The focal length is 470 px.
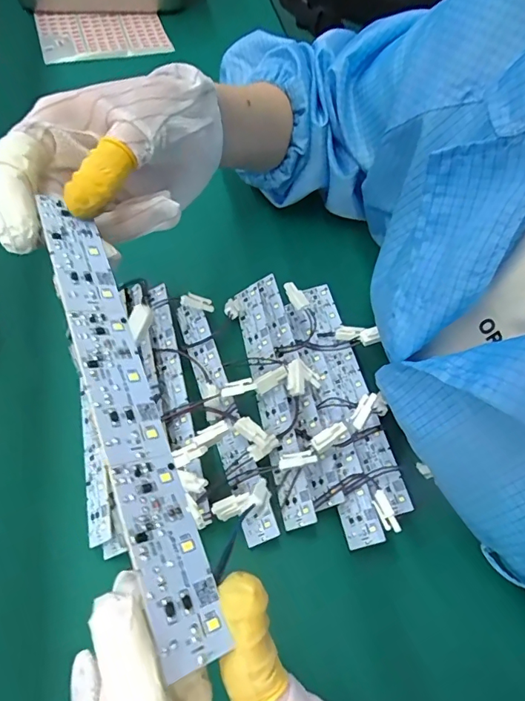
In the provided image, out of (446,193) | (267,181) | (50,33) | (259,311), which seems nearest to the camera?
(446,193)

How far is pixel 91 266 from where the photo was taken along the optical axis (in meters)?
0.199

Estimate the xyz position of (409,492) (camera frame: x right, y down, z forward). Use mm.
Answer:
(102, 98, 322)

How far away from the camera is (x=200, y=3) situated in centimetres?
64.8

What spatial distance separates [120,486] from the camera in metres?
0.151

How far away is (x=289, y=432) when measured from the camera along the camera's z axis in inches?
13.03

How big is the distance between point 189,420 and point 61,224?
169 millimetres

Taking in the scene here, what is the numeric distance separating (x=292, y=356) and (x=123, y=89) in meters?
0.212

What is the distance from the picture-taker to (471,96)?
10.48 inches

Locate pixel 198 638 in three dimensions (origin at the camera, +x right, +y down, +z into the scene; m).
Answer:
(-0.019, 0.084, 0.136)

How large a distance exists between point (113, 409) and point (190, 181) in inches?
6.97

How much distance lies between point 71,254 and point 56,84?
47.7cm

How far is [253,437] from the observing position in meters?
0.311

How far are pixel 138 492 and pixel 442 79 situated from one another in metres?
0.280

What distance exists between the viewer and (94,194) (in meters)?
0.206

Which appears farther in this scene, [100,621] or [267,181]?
[267,181]

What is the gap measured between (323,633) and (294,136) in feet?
1.202

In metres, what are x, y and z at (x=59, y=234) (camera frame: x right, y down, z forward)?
(-0.087, -0.050, 0.199)

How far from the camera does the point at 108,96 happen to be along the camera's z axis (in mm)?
227

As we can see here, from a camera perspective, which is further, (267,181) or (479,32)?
(267,181)

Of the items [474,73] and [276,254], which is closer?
[474,73]

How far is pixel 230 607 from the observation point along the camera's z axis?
0.141 metres

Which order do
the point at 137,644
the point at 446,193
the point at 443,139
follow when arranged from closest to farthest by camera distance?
the point at 137,644, the point at 446,193, the point at 443,139
